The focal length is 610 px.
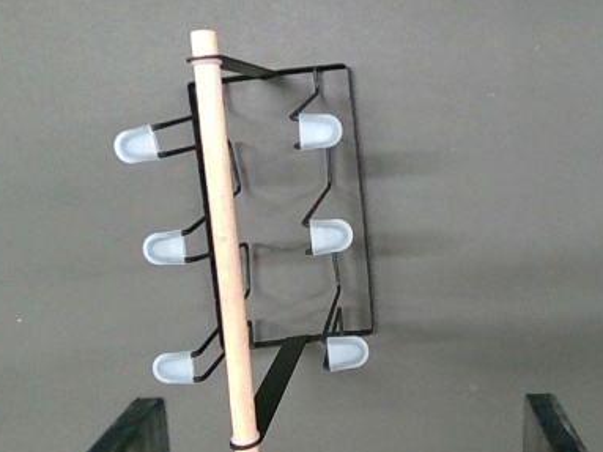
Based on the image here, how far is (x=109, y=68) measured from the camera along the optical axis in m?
0.527

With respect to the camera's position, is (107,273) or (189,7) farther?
(107,273)

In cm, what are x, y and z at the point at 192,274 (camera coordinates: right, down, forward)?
(-9.1, 4.2, 54.5)

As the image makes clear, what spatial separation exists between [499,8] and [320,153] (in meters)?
0.188

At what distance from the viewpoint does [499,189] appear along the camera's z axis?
0.492 metres

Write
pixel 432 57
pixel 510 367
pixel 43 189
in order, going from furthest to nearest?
pixel 43 189, pixel 510 367, pixel 432 57

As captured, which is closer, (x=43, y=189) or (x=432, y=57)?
(x=432, y=57)

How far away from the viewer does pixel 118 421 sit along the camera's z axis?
0.482ft

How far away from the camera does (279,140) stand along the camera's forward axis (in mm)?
514

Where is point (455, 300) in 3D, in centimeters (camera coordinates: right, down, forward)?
(13.2, 6.3, 51.2)

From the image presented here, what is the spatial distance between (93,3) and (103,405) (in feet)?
1.139

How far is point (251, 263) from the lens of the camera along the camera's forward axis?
0.535 meters

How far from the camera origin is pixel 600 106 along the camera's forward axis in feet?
1.534

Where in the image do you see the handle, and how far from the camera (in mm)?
(224, 252), 312 mm

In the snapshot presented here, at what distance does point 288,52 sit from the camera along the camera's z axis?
0.501 meters

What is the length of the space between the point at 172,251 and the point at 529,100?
0.304 metres

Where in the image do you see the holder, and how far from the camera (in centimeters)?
(329, 237), 36.5 centimeters

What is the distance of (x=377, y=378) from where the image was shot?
53.5 cm

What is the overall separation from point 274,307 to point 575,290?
25.8cm
